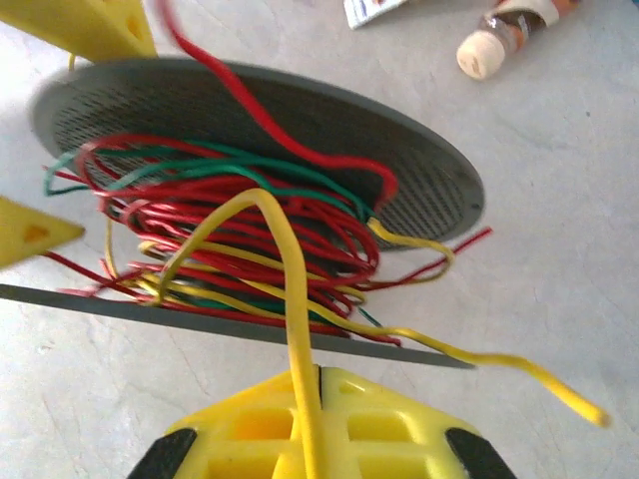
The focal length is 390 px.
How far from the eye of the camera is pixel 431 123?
1.011ft

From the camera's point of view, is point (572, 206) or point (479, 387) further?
point (572, 206)

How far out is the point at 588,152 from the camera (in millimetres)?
292

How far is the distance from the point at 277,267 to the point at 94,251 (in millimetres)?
231

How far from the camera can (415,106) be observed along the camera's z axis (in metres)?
0.313

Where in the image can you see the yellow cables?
(292, 290)

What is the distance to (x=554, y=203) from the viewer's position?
0.285 metres

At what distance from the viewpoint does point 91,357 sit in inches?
11.09

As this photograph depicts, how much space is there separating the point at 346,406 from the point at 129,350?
10.11 inches

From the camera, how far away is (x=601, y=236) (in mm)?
276

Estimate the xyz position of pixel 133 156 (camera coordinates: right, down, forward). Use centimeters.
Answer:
(-6.4, -3.0, 13.8)

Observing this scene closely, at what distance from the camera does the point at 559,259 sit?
0.274 metres

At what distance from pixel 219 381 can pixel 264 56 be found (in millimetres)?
265

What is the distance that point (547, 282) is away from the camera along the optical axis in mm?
271

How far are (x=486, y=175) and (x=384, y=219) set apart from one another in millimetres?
159

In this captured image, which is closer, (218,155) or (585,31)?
(218,155)

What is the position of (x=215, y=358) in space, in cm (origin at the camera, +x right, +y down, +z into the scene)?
(-7.0, 8.3, 27.5)
